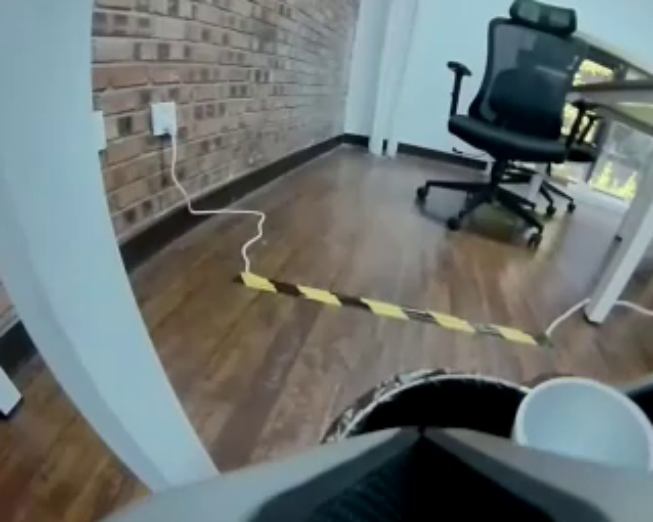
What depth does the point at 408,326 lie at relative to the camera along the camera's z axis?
2.192 feet

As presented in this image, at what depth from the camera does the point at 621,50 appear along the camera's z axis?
1417 mm

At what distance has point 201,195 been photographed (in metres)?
1.039

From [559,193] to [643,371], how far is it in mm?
1566

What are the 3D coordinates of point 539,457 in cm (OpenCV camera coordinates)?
(5.4, 5.4, 6.1)

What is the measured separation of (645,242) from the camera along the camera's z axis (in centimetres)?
51.9

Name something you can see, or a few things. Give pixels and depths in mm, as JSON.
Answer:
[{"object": "socket", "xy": [160, 121], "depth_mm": 788}]

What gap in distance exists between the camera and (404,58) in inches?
72.89

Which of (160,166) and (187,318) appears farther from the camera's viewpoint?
(160,166)

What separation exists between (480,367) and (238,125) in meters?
1.135

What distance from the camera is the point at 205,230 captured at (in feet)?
3.345

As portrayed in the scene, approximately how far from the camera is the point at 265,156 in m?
1.396

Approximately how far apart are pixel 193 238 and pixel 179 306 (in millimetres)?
330

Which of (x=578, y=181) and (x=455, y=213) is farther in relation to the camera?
(x=578, y=181)

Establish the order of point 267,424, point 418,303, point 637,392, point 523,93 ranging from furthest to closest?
point 523,93, point 418,303, point 267,424, point 637,392

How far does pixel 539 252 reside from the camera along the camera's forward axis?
1.044m

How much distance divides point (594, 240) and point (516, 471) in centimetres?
180.3

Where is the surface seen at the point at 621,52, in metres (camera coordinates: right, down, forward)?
(2.127, -1.697, 1.425)
